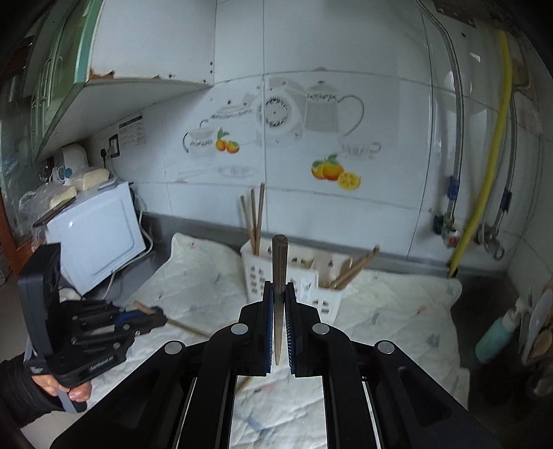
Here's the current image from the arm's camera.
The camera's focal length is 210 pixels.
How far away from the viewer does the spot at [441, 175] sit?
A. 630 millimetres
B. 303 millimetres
B.
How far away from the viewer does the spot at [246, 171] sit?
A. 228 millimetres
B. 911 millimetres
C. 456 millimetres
C.
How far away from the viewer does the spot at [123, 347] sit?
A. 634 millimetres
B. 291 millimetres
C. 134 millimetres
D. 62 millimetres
C.
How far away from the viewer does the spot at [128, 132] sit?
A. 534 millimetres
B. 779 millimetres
A.
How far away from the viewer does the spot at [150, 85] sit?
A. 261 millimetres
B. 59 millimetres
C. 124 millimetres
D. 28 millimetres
A.
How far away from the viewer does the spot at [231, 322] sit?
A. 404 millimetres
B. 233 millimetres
A.
